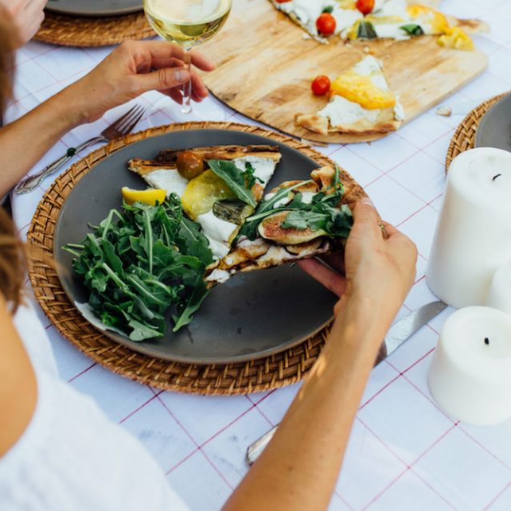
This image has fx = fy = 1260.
(1) Do you think the surface at (60, 437) or the dark gray ceramic plate at pixel (230, 303) is closer to the camera?
Options: the dark gray ceramic plate at pixel (230, 303) | the surface at (60, 437)
Solution: the surface at (60, 437)
(2) Measure how far the surface at (170, 73) and the woven rattan charger at pixel (127, 356) are from each other.
Options: 14.8 inches | 25.4 inches | 8.7 inches
Solution: 14.8 inches
(3) I need to know: is the surface at (314, 329) over 20 inches from the camera?
Options: No | Yes
Solution: Yes
(4) Estimate the camera's range to the grilled pizza slice at pixel (214, 185).
Options: 68.4 inches | 47.6 inches
Solution: 47.6 inches
(5) How far away does the woven rattan charger at pixel (127, 356) sit from the point where this was shot?
Options: 21.2 inches | 42.3 inches
Solution: 42.3 inches
(6) From this vantage point, how far off is the silver knife at pixel (385, 350)?
Options: 91.1 inches | 43.2 inches
Solution: 43.2 inches
(7) Which one is farther, camera-wise: the surface at (427, 430) or the surface at (170, 73)?
Options: the surface at (170, 73) | the surface at (427, 430)
Solution: the surface at (170, 73)
